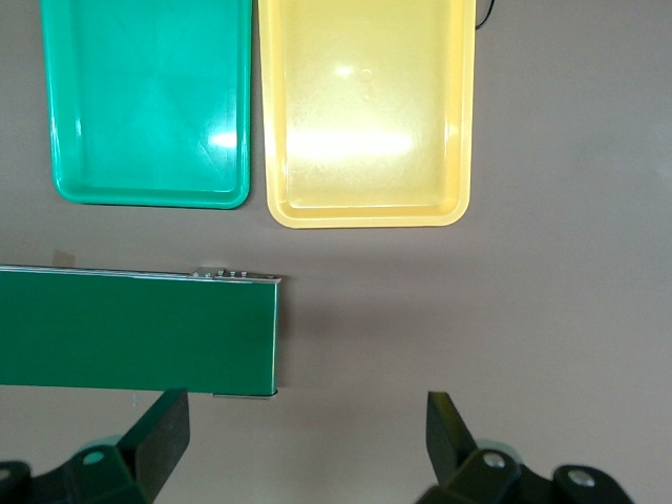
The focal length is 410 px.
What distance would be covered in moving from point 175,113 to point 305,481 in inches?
22.34

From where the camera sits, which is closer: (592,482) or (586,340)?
(592,482)

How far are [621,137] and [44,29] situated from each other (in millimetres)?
760

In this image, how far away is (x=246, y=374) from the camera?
1.711 feet

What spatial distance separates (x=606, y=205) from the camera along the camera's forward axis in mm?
565

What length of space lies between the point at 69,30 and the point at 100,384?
17.86 inches

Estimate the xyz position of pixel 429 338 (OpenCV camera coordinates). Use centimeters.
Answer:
(13.3, 12.3, 59.0)

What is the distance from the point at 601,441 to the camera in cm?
62.1

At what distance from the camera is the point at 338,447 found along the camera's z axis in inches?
24.19

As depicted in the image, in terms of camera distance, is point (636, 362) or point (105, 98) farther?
point (636, 362)

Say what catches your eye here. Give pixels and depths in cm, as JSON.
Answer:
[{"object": "yellow tray", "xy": [365, 110], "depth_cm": 53.8}, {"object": "long dark-green conveyor belt", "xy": [137, 331], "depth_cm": 50.7}]

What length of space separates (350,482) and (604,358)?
427 mm

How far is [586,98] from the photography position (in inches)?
21.34

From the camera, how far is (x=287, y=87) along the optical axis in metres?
0.53

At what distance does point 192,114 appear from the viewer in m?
0.54

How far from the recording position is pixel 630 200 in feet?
1.85

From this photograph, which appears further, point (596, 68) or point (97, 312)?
point (596, 68)

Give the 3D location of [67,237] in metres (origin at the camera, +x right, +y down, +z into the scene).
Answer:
(-0.375, -0.022, 0.557)
